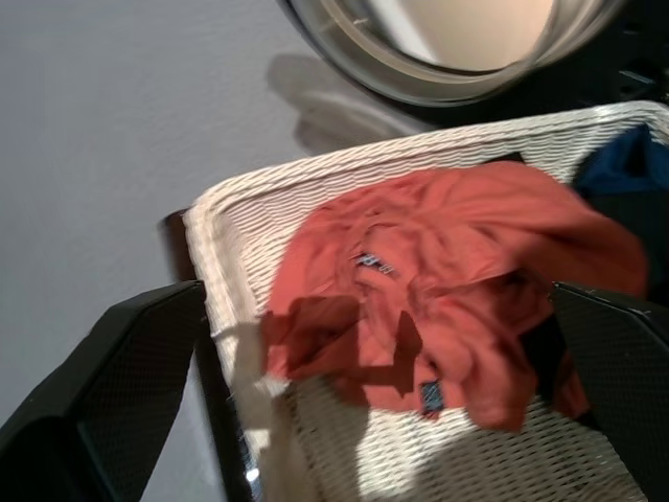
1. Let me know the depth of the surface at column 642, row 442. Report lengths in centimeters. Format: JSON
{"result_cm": 8.1}
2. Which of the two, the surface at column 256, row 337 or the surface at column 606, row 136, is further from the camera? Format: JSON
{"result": "surface at column 606, row 136"}
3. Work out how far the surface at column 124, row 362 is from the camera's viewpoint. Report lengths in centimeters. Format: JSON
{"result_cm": 7.3}
